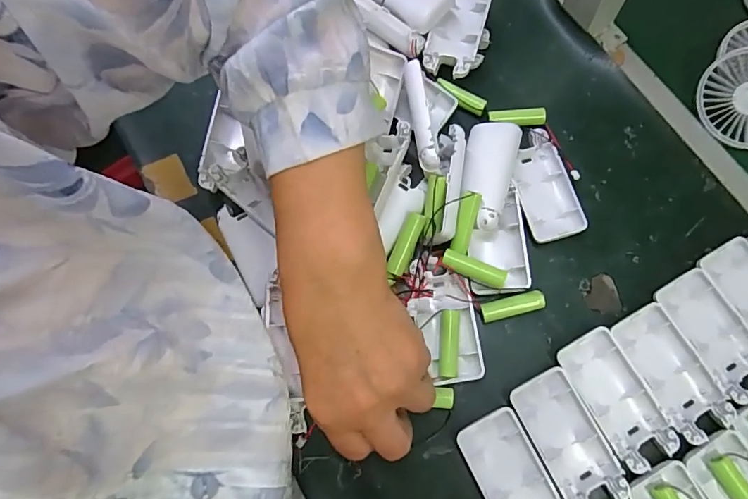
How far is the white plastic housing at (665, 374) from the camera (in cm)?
32.7
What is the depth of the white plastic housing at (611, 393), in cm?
32.3
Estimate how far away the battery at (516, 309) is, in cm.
34.4
